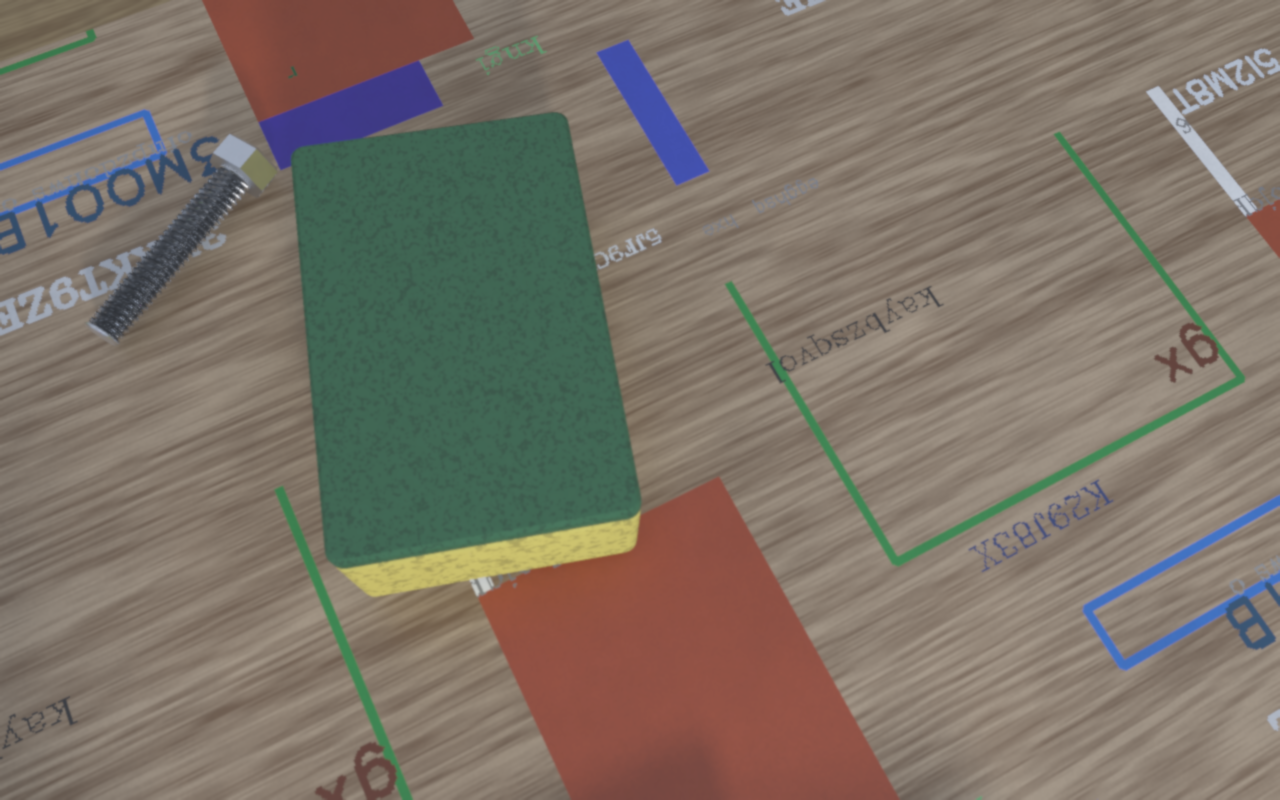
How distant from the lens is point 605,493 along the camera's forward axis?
232 mm

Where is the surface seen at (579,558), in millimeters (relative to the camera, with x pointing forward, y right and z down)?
(263, -15, 39)

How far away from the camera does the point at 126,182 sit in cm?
30.1

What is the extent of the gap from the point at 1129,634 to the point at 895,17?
7.66 inches

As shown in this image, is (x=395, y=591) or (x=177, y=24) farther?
(x=177, y=24)

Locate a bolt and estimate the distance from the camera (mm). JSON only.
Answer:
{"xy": [184, 235], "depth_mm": 283}

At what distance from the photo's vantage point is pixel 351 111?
0.312 meters

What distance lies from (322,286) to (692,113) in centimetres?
12.7

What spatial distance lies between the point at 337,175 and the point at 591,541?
108 millimetres

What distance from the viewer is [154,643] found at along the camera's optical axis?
257mm

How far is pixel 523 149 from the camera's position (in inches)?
10.31

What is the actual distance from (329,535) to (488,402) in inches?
1.76

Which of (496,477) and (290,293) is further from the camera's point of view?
(290,293)

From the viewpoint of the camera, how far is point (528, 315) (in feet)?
0.807

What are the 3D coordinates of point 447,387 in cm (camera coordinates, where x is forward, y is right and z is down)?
(23.9, -4.3, -0.3)

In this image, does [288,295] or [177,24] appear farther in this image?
[177,24]

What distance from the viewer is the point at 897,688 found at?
0.259 m

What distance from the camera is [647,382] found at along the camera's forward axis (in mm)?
285
